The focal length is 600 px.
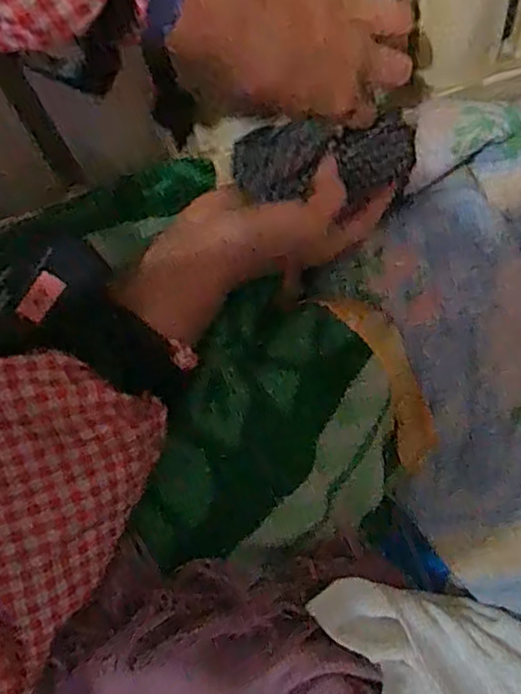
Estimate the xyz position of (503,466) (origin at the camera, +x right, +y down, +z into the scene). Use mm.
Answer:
(154, 76, 359)

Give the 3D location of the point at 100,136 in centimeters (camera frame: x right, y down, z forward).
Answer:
(-10.6, -14.1, 45.1)

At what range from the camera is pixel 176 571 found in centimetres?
31.9

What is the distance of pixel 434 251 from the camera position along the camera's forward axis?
0.42 metres

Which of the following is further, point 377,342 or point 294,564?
point 377,342

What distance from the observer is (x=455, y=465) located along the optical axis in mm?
366

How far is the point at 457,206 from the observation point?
16.77 inches

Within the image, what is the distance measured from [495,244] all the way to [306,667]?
0.30 meters

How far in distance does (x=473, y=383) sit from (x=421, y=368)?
0.04 metres

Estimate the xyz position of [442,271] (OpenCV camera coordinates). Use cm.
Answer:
(12.7, -5.1, 41.4)

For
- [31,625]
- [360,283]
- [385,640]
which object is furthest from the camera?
[360,283]

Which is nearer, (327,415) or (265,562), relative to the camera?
(265,562)

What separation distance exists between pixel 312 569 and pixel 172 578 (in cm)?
7.9

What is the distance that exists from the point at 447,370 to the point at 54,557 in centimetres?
25.8

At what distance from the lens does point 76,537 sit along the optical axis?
0.29 metres

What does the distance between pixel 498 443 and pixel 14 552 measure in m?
0.28

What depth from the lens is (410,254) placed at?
421mm

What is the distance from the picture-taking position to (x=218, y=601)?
0.31 metres

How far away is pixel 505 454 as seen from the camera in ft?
1.19

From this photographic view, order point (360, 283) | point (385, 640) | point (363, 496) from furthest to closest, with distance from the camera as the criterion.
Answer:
point (360, 283) → point (363, 496) → point (385, 640)

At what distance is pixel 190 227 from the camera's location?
1.176 feet

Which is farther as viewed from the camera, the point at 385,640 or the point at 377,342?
the point at 377,342

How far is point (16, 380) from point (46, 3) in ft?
0.51
